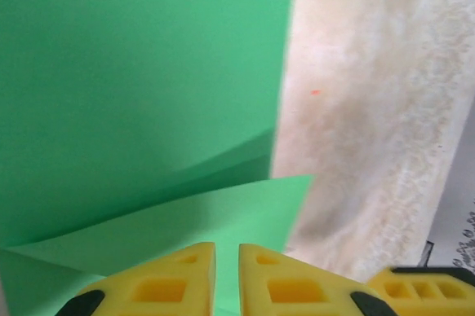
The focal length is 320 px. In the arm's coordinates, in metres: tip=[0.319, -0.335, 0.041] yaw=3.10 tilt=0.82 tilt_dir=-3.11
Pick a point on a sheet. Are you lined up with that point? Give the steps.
Sheet: at (134, 66)
Going straight down, the gripper lands at: (179, 224)
Error right in the picture ≈ -0.009 m
Error up in the picture ≈ 0.054 m
Picture right, in the arm's axes = (cos(yaw), sin(yaw)) = (cos(3.10), sin(3.10)) = (-0.999, 0.042)
Picture up, in the arm's axes = (-sin(yaw), cos(yaw)) = (-0.042, -0.999)
Move = error right × picture right + error up × picture up = -0.009 × (-0.999, 0.042) + 0.054 × (-0.042, -0.999) = (0.007, -0.054) m
Goal = tip + move = (0.319, -0.335) + (0.007, -0.054) = (0.326, -0.389) m
Distance to move = √(0.007² + (-0.054)²) = 0.054 m
Lined up (within 0.02 m)? 0.054 ≥ 0.02, so no
